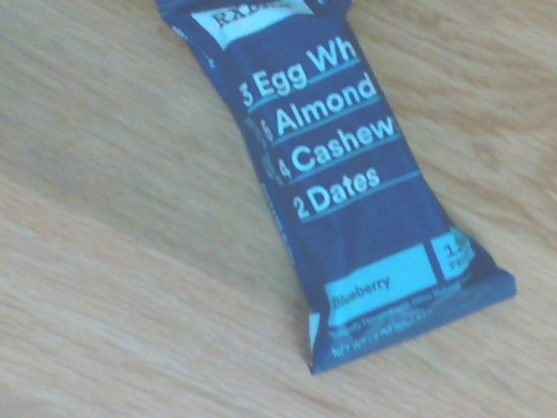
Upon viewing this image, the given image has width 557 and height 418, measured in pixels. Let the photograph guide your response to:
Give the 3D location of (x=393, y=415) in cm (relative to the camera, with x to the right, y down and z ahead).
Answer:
(3.4, 6.2, 26.4)

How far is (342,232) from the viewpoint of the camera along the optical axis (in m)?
0.256

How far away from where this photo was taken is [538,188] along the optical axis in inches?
10.94

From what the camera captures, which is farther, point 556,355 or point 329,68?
point 556,355

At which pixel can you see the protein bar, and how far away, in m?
[333, 159], 0.254 m

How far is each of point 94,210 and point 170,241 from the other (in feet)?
0.078

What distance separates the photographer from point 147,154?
0.867 feet

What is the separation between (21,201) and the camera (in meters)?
0.258

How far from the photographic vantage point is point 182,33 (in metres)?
0.257

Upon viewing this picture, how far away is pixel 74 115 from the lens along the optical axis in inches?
10.36

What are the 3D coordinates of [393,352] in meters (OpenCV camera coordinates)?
(0.035, 0.043, 0.266)

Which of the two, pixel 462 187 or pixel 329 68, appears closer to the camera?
pixel 329 68

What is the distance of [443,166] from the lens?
0.275m

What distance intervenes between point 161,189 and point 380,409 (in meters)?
0.092

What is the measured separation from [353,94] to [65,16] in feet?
0.291

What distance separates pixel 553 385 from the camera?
0.271 m

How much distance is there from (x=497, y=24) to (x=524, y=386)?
0.373 ft
